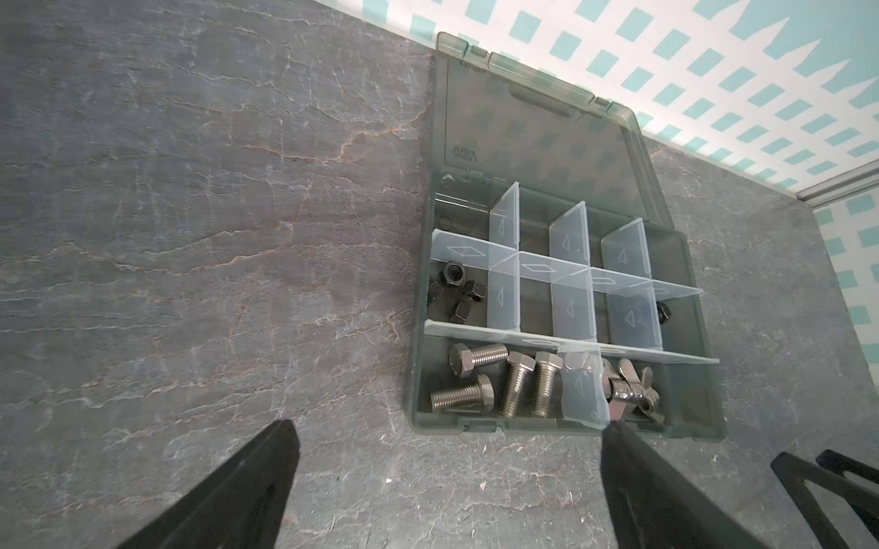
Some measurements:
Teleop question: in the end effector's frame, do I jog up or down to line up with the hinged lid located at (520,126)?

up

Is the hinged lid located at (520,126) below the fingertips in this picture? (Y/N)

N

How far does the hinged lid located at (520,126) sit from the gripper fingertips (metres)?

about 0.365 metres

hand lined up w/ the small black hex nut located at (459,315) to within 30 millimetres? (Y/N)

N

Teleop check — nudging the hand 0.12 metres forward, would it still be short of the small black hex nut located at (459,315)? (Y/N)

Y

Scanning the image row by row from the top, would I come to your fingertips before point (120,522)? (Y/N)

Y

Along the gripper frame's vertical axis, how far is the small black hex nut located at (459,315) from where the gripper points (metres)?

down 0.067 metres

